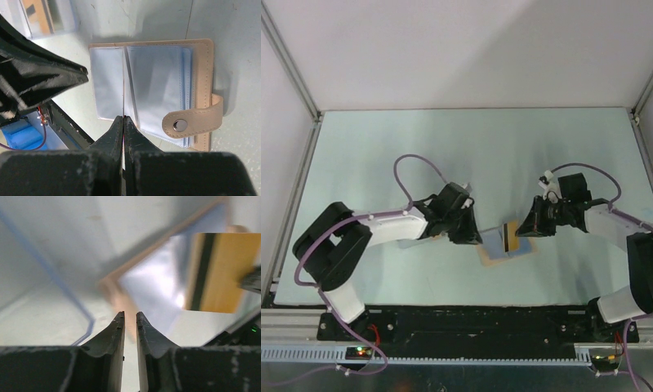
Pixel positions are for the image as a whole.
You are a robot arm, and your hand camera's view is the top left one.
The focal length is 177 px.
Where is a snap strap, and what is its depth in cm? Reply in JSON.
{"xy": [190, 120], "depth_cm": 12.2}
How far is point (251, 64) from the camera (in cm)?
11.0
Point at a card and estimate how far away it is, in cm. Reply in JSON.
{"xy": [124, 90], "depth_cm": 20.2}
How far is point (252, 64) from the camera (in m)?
0.110
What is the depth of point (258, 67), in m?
0.108
